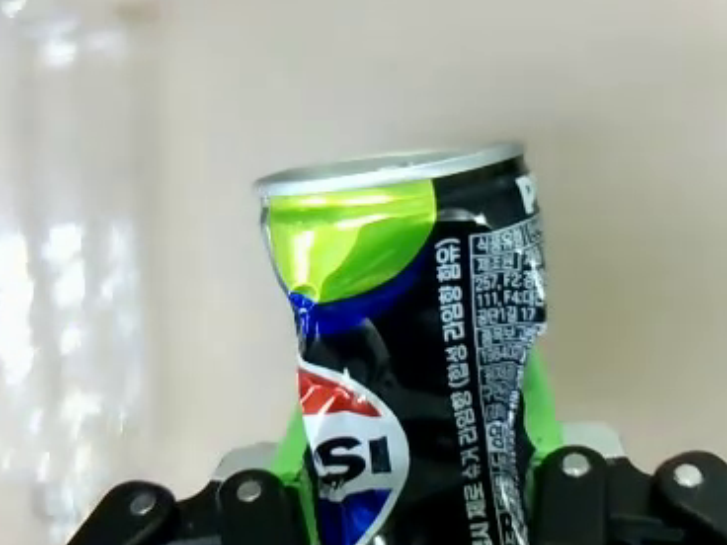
camera-to-dark can seen at (407, 374) distance: 112 mm
camera-to-surface at (700, 488) distance: 96 mm
camera-to-surface at (599, 530) distance: 91 mm
camera-to-surface at (500, 277) distance: 111 mm
camera-to-surface at (532, 384) distance: 121 mm
camera-to-surface at (591, 174) distance: 277 mm
the surface at (554, 241) distance from lens: 284 mm
viewer distance to the surface at (704, 316): 278 mm
